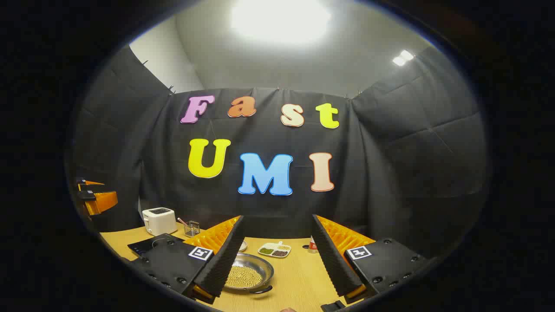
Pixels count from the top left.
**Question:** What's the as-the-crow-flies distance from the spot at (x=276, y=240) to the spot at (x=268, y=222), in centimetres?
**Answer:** About 15.3 cm, straight-line.

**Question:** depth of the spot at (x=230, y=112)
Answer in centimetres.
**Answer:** Looks like 107.4 cm.

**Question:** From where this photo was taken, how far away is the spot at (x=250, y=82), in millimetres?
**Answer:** Approximately 2178 mm.

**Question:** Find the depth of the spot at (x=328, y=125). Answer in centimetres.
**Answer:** The camera is 111.5 cm from the spot at (x=328, y=125).

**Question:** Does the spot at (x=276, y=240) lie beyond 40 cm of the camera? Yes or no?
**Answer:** yes

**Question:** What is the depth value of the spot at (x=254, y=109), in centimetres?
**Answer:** 111.5 cm or so.

